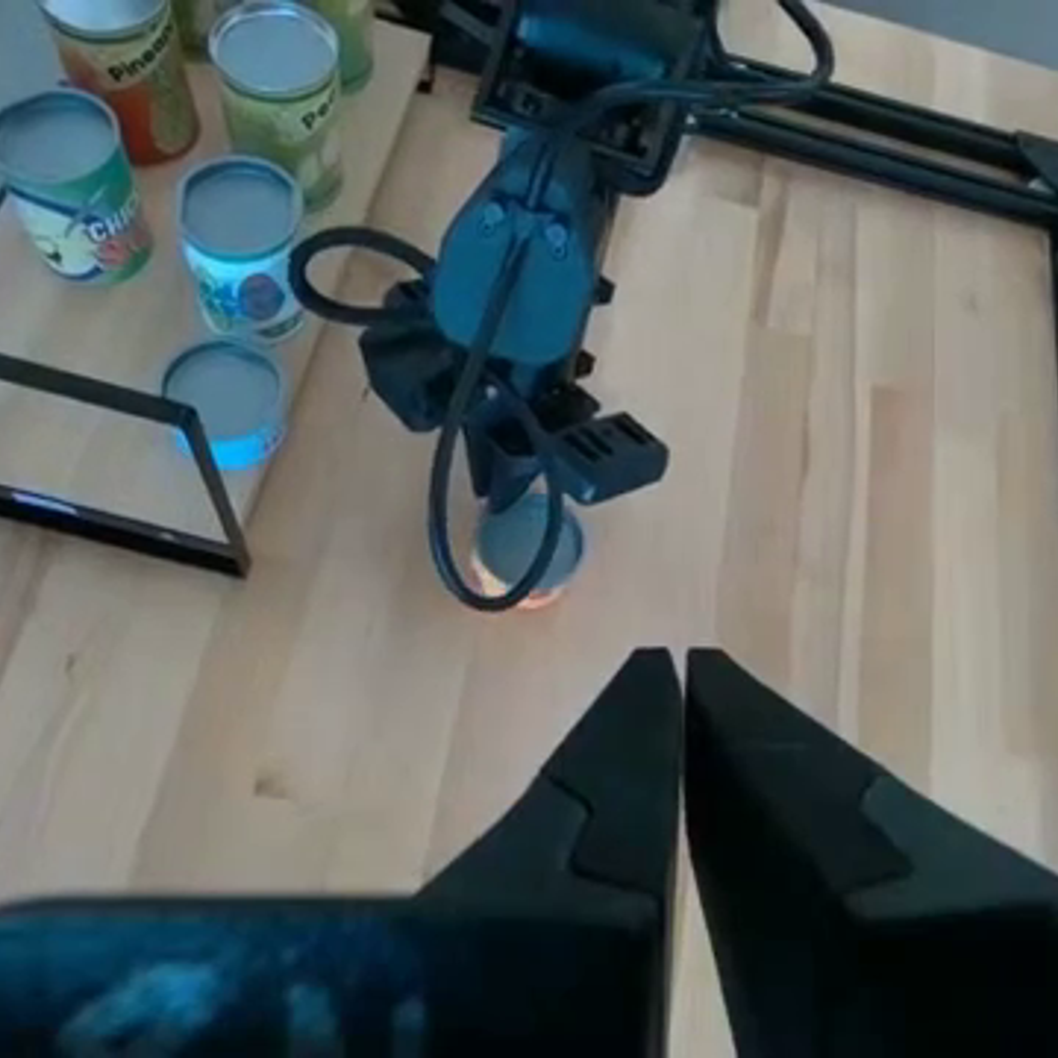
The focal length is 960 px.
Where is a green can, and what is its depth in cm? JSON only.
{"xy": [286, 42], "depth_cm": 51.5}
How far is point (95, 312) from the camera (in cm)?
53.8
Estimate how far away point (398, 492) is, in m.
0.577
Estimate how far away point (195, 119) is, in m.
0.590
